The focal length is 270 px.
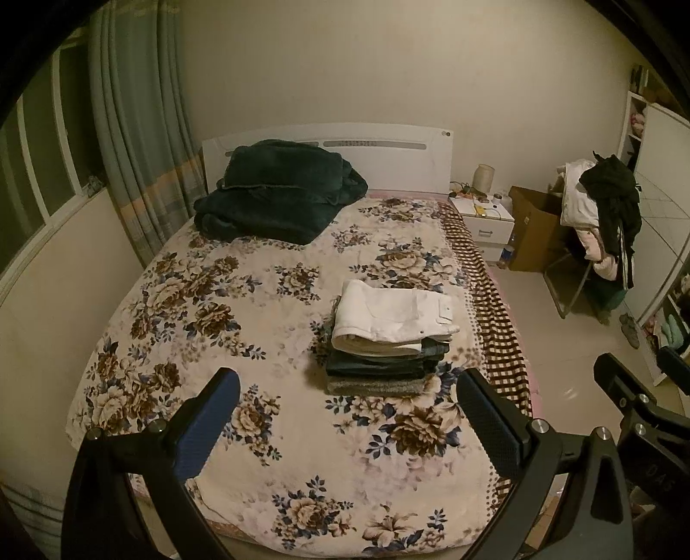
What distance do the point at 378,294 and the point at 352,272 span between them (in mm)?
399

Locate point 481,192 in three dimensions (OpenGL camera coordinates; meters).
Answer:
(1.042, 0.768, -1.739)

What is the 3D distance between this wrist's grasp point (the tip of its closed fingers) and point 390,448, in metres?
0.61

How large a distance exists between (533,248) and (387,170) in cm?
127.9

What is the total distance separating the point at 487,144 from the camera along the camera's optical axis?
1514mm

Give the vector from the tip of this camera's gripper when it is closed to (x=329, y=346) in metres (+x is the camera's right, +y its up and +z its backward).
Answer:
(-0.055, -0.145, -0.699)

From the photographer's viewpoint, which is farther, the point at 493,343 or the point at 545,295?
the point at 545,295

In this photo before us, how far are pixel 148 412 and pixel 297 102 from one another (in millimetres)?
1868

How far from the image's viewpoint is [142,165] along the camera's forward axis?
3.461 feet

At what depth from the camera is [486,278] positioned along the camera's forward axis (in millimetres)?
1034

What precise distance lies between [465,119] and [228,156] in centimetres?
173.2

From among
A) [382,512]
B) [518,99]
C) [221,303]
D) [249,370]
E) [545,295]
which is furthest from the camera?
[545,295]

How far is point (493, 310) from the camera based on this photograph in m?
0.89

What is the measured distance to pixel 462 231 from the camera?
132.3 cm

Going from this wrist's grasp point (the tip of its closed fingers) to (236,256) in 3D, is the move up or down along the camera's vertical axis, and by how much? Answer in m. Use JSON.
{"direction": "up", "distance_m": 0.197}

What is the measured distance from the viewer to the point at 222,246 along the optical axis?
1.22 meters

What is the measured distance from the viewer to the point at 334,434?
0.63m

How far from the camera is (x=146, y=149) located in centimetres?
105.6

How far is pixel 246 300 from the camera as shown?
96.3 cm

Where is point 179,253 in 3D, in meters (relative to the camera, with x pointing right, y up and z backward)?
(-0.894, 0.205, -1.188)

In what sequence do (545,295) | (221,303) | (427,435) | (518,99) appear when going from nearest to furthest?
(427,435), (221,303), (518,99), (545,295)

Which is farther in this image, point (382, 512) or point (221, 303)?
point (221, 303)

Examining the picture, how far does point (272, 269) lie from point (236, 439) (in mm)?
708

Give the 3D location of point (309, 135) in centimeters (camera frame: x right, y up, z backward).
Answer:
(-24.8, 105.1, -152.7)

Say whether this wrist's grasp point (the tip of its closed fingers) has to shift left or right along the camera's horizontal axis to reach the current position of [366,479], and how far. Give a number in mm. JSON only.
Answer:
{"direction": "right", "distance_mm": 50}

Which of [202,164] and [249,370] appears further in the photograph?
[202,164]

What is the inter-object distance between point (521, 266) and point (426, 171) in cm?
108.3
